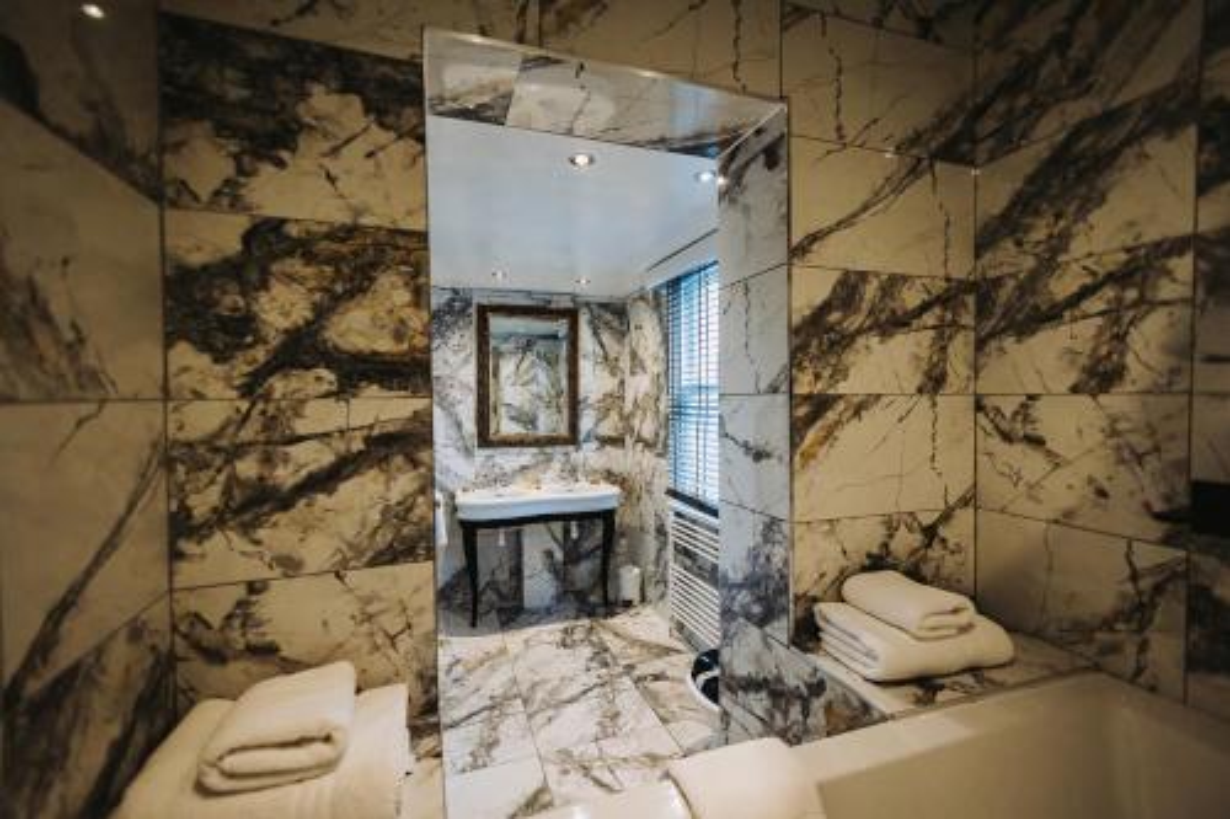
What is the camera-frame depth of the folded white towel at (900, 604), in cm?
128.7
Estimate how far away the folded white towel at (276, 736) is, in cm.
83.7
